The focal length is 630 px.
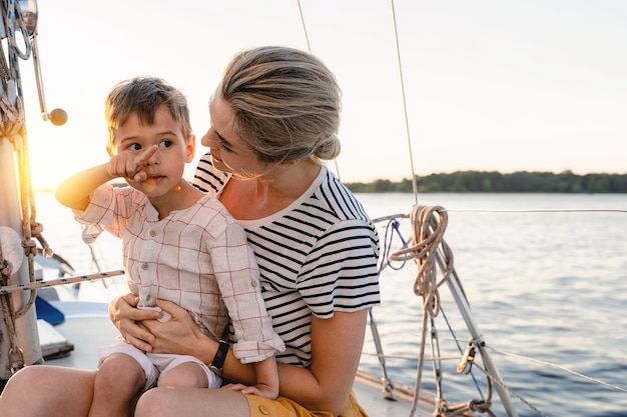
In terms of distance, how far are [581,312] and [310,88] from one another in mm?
8076

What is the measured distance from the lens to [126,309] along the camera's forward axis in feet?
4.22

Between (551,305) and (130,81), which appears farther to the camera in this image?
(551,305)

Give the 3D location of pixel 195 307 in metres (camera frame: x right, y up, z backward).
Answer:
(-0.25, -0.21, -1.31)

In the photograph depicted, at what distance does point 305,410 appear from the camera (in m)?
1.25

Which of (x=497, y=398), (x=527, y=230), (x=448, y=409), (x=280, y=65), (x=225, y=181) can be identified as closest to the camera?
(x=280, y=65)

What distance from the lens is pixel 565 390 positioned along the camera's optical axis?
482cm

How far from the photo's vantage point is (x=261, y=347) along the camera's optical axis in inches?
48.3

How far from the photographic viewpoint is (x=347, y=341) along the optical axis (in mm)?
1225

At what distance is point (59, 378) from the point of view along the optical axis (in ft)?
3.96

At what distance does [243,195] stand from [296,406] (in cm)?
47

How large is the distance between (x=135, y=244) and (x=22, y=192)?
44 centimetres

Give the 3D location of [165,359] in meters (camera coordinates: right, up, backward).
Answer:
(-0.29, -0.30, -1.25)

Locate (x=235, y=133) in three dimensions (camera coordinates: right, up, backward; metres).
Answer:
(-0.15, 0.14, -1.20)

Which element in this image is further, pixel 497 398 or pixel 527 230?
pixel 527 230

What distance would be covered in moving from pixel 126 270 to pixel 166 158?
0.29 m

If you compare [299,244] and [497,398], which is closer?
[299,244]

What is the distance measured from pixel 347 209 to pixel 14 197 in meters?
0.87

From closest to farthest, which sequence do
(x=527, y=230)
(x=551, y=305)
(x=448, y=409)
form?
(x=448, y=409) < (x=551, y=305) < (x=527, y=230)

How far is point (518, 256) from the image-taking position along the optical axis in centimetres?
1405

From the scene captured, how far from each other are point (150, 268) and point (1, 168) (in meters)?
0.52

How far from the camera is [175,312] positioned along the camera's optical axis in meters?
1.26

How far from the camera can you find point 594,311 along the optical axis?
827cm
